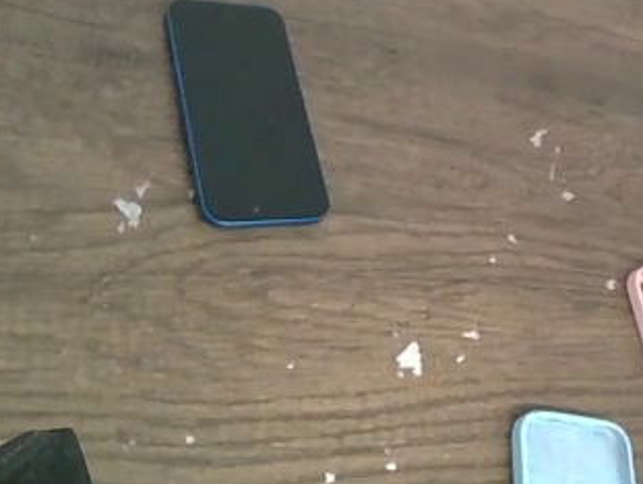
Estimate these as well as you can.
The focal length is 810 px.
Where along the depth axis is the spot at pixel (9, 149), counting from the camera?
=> Approximately 416mm
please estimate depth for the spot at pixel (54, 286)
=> Approximately 396mm
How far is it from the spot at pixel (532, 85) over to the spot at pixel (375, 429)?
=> Approximately 282mm
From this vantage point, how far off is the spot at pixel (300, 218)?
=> Approximately 447mm
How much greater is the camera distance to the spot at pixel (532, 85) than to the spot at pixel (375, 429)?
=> Approximately 147mm
